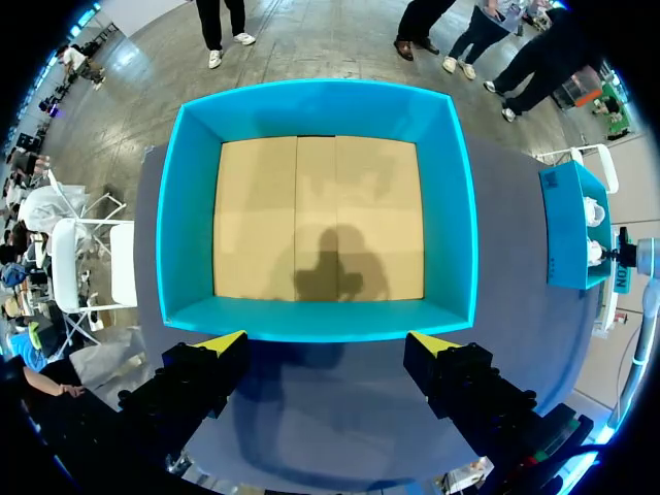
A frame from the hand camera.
How much extra depth does the spot at pixel (155, 206) have over the spot at pixel (170, 241), in centimeters? Answer in JSON.
Answer:
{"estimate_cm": 12}
How much extra depth does the spot at pixel (283, 169) have over the spot at pixel (196, 246), in centimeters? Answer in JSON.
Answer:
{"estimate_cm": 5}
How much extra depth does the spot at pixel (196, 88) have over the spot at pixel (458, 268), in centimeters? Answer in JSON.
Answer:
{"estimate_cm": 81}
Distance of the spot at pixel (441, 286) from the lens, in centimeters? Answer in JSON.
Answer:
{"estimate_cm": 28}
